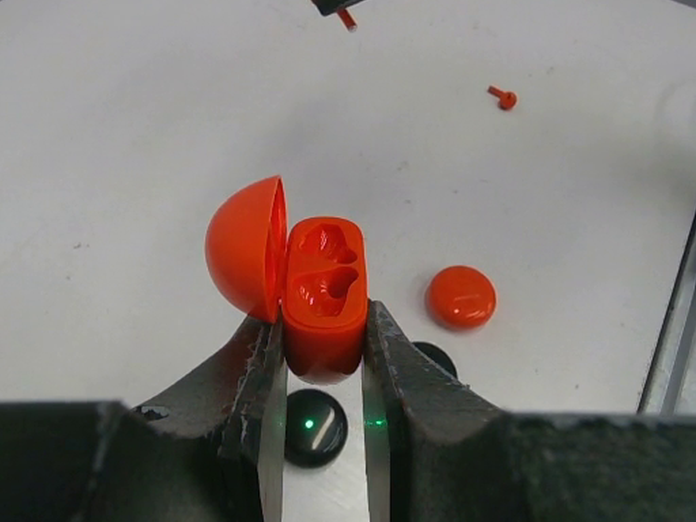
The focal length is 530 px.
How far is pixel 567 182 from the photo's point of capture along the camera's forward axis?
47.1cm

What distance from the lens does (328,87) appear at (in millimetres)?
508

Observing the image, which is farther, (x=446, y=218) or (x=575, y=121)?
(x=575, y=121)

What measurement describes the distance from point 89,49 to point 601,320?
52.6 cm

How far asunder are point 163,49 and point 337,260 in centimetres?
46.9

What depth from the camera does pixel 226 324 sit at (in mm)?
380

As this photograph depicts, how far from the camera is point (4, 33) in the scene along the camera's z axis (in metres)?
0.516

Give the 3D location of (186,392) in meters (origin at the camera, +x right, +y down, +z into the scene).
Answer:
(-0.025, 0.021, 0.083)

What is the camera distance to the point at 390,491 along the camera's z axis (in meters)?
0.065

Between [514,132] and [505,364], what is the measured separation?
9.00 inches

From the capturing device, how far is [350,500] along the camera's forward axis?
0.329m

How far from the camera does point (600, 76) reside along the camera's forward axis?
0.546 meters

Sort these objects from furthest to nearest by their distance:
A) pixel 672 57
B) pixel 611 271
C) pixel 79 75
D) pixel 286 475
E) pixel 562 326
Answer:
pixel 672 57, pixel 79 75, pixel 611 271, pixel 562 326, pixel 286 475

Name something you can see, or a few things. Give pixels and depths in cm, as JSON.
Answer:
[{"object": "lid", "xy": [242, 245], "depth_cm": 11.8}, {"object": "open red charging case", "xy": [326, 291], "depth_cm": 13.3}]

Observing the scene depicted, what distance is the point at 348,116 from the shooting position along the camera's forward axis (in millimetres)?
492

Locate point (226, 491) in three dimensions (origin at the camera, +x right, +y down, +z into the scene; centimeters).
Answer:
(-1.3, 2.5, 5.8)

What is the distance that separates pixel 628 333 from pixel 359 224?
0.714 ft

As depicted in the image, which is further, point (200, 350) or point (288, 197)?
point (288, 197)
